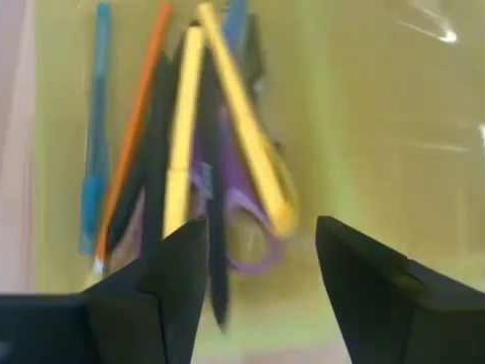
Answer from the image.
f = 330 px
[request] Give me the side offset to the orange pencil, measured from the fingertips.
a) 60 mm to the left b) 60 mm to the right
[reply] a
[request] If the hand keeps moving straight where it points, how far until the fingertips are level with the orange pencil?
a) 40 mm b) 76 mm
[reply] b
[request] Seen from my wrist camera, is the orange pencil above or below my line, and how far?
[reply] 20 mm up
